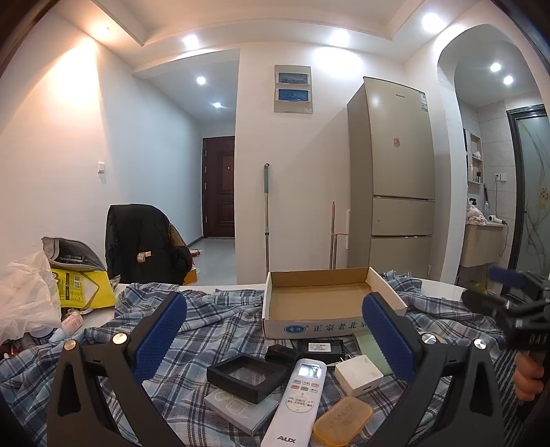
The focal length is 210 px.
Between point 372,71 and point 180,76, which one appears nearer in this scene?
point 372,71

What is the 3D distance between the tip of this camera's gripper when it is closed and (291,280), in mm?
352

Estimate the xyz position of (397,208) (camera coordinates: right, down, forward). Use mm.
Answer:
(782, -151, 1186)

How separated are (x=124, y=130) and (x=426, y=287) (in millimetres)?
2643

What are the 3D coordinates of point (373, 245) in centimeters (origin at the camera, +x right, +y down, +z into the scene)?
(62.5, 8.6, 123.8)

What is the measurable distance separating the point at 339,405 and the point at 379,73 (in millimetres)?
2362

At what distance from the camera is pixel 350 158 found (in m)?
1.593

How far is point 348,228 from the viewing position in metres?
1.705

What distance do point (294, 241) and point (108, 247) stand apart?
1428mm

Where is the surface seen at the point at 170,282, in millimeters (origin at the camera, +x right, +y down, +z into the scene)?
(-722, 345, 1301)

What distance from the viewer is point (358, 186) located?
1.449 metres

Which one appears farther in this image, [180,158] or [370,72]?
[180,158]

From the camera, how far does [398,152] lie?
3.672 ft

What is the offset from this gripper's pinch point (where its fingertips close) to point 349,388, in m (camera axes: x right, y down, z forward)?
(0.084, 0.142, 0.049)

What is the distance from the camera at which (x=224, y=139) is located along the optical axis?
4.091 metres

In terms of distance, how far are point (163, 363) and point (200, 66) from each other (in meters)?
2.663

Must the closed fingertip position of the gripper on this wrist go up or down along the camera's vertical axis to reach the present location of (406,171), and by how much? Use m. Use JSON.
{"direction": "up", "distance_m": 0.427}

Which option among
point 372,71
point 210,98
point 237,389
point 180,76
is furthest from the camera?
point 210,98

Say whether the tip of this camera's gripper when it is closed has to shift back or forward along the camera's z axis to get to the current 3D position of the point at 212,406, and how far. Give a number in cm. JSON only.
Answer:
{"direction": "forward", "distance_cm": 2.6}

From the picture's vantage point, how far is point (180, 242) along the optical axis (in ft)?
4.539

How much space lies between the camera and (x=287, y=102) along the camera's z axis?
154.2 centimetres

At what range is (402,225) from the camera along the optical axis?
3.947ft

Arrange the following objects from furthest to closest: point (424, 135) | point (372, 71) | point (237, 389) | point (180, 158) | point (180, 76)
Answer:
point (180, 158)
point (180, 76)
point (372, 71)
point (424, 135)
point (237, 389)

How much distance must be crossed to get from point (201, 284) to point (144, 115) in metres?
2.185

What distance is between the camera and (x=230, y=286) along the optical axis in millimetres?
492

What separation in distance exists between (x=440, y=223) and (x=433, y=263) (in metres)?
0.357
